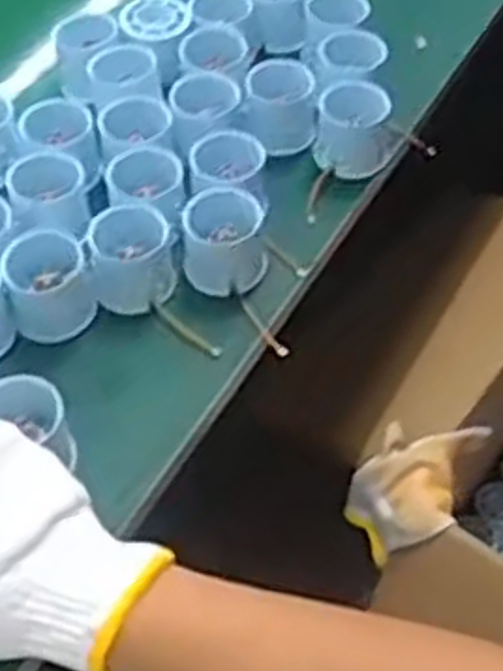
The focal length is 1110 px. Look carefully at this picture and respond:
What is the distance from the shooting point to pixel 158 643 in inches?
20.78

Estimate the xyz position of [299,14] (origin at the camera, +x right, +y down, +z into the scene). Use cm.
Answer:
(4.0, -26.8, 90.7)

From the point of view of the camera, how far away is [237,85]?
0.83 m

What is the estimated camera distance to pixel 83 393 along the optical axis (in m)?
0.68

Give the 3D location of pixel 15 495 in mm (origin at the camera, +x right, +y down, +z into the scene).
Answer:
(-113, 76, 549)

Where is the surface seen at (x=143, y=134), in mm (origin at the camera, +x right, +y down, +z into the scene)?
(-79, -148, 808)

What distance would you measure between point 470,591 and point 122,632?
1.653 feet

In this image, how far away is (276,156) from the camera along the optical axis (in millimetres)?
808

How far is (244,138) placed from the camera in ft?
2.56

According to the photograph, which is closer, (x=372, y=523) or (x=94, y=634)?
(x=94, y=634)

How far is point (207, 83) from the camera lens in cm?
82.3

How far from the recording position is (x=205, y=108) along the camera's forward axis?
0.82 metres

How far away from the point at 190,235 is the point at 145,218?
0.105 feet

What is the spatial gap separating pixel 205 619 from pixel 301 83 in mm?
455

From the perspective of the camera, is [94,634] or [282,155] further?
[282,155]

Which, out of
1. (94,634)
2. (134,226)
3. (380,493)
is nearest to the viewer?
(94,634)

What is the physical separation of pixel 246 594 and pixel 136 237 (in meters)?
0.29

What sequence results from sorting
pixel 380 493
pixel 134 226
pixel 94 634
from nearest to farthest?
pixel 94 634 → pixel 134 226 → pixel 380 493

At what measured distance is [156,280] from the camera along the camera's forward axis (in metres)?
0.74

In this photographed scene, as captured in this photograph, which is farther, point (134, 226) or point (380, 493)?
point (380, 493)

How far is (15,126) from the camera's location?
805 millimetres

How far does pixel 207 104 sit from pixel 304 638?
0.44m

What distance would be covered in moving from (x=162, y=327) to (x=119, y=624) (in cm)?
26.3
